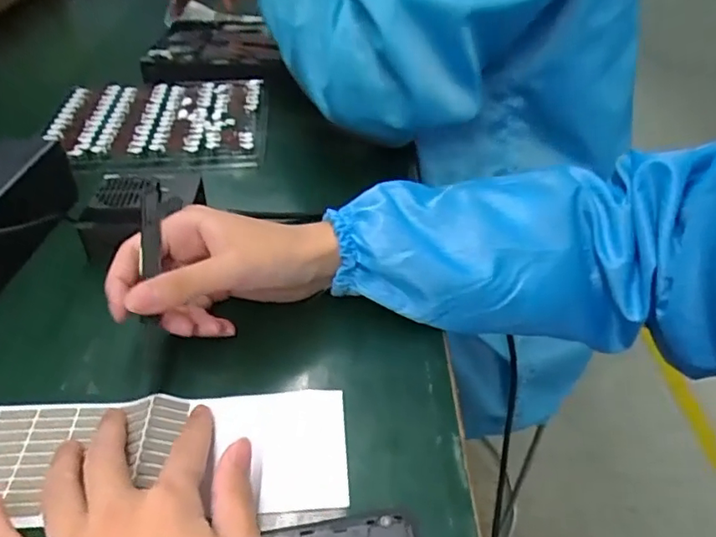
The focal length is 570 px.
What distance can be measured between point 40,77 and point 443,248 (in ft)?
3.968

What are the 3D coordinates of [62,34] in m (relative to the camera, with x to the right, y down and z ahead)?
(-0.617, -0.488, 1.190)

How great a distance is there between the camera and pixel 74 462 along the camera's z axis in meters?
0.267

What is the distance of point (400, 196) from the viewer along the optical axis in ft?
1.229

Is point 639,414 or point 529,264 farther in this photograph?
point 639,414

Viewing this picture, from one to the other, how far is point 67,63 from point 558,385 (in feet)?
3.869

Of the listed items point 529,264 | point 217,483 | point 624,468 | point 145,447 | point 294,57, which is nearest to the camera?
point 217,483

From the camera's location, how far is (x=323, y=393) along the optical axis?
326mm

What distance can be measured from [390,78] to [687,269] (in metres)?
0.238

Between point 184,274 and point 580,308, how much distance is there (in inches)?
10.37

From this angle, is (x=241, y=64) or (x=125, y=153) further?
(x=241, y=64)

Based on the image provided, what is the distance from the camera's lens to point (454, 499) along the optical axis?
0.280 metres

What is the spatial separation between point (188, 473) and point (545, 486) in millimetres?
966

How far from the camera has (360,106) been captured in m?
0.440

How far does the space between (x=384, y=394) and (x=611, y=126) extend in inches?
13.60

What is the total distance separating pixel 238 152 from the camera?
1.714ft

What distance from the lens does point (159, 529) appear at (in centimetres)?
21.5

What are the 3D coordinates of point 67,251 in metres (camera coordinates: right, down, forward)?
(-0.206, -0.012, 0.403)

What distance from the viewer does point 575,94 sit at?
0.490 m

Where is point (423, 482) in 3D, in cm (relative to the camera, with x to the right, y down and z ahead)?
(3.3, 10.7, 28.6)

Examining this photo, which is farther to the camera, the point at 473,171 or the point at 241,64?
the point at 241,64

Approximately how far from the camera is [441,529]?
267mm

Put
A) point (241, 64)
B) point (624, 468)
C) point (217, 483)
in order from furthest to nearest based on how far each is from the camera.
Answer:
point (624, 468), point (241, 64), point (217, 483)
